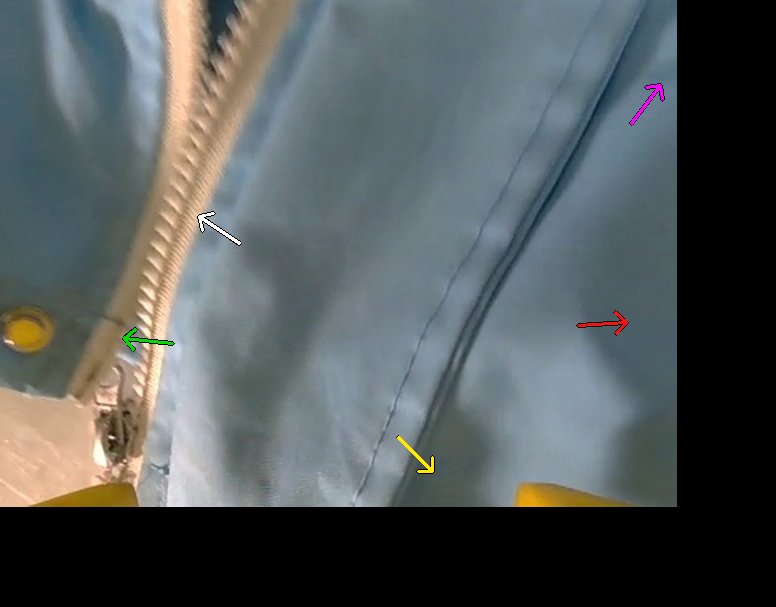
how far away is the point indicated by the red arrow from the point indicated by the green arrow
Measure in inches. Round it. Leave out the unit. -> 4
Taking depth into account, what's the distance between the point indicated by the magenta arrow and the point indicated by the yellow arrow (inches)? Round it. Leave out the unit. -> 3
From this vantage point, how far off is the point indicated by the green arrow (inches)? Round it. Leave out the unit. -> 5
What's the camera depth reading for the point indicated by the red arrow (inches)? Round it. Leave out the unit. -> 4
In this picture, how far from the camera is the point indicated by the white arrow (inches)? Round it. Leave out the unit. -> 5
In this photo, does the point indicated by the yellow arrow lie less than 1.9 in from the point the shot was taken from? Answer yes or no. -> no
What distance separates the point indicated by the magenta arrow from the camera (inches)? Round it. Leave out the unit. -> 4
